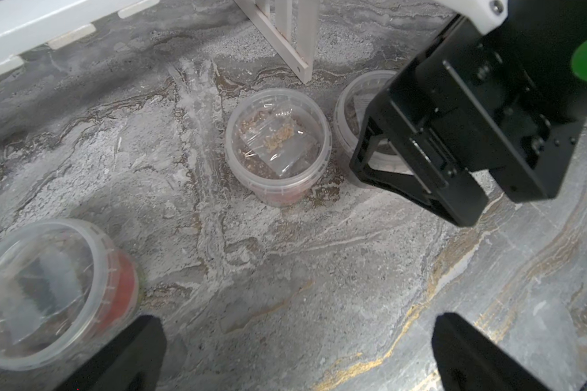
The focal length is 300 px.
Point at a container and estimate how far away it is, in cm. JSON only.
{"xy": [53, 288], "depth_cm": 15.5}
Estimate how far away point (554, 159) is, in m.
0.12
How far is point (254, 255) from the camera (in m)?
0.22
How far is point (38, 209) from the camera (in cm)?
23.2
